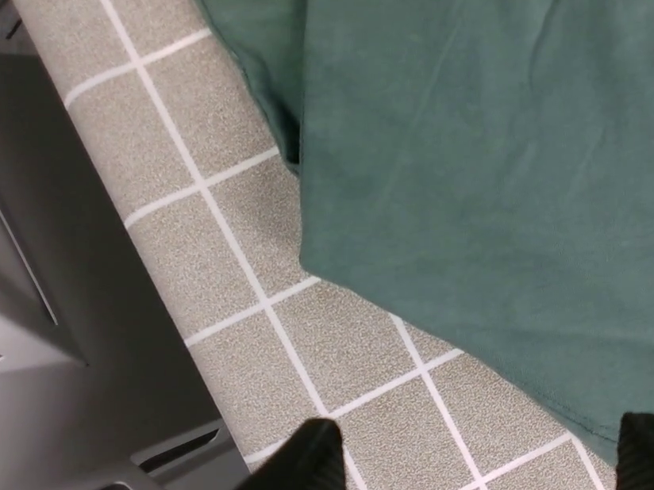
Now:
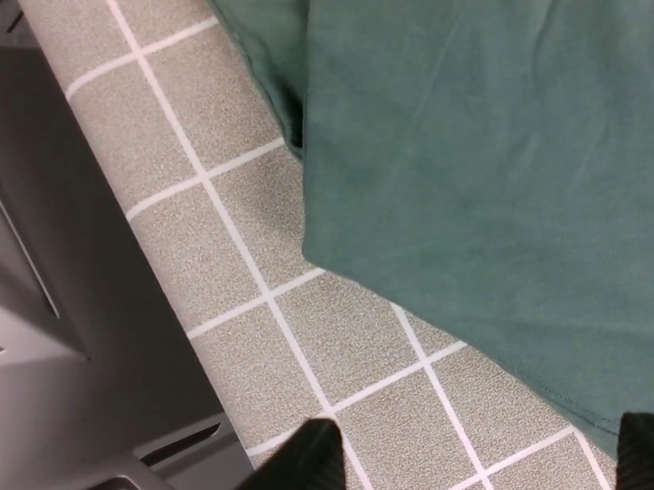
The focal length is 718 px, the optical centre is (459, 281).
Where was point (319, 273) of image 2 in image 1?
[316, 281]
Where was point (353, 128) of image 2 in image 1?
[351, 136]
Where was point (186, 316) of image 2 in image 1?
[184, 324]
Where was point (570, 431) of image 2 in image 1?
[567, 438]
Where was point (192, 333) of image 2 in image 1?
[189, 340]
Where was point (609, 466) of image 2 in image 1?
[607, 472]
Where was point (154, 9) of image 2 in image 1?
[153, 19]
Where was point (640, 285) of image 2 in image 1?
[637, 292]
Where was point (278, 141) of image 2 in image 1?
[275, 150]
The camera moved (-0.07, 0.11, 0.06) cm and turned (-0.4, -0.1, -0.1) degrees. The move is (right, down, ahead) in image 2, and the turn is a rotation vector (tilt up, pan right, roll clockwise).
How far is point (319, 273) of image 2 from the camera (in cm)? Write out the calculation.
Match in image 1: (316, 281)
Lens distortion: small
Corrected for the turn = (316, 281) rotated by (0.4, 0.1, 0.1) degrees = (317, 276)
Disparity in y = 276 − 273 = 3 px, too small to triangulate
Depth by eye ≈ 27.9 cm
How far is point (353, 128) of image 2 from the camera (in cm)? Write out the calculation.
Match in image 1: (351, 136)
Lens distortion: small
Corrected for the turn = (351, 136) rotated by (0.4, 0.1, 0.1) degrees = (352, 131)
Disparity in y = 131 − 128 = 3 px, too small to triangulate
Depth by eye ≈ 26.4 cm
